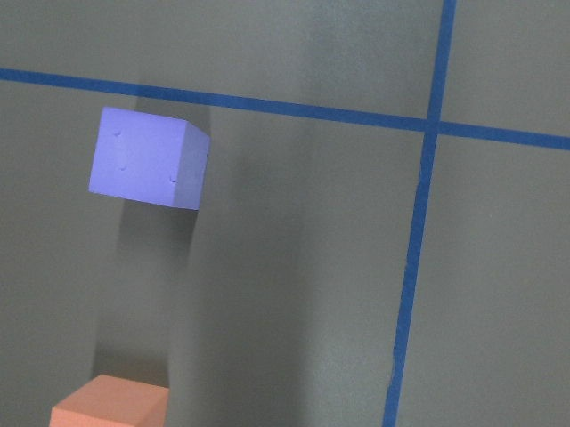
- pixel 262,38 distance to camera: 352 millimetres.
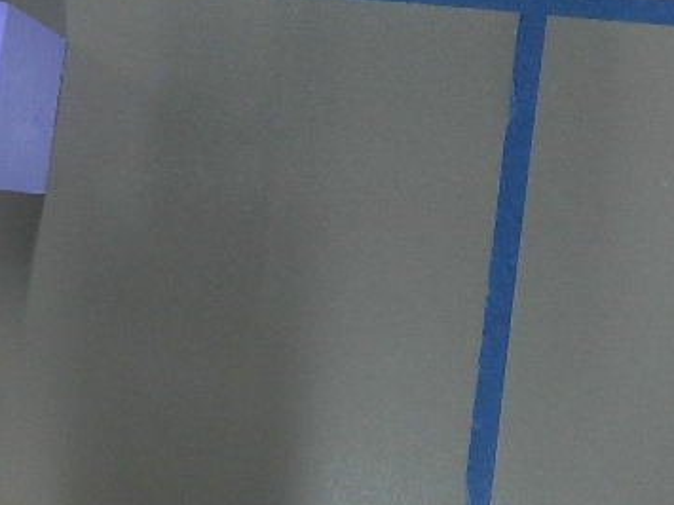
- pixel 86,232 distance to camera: 331 millimetres.
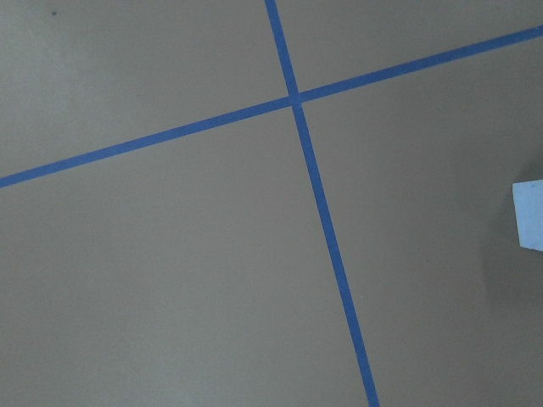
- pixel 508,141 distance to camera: 376 millimetres.
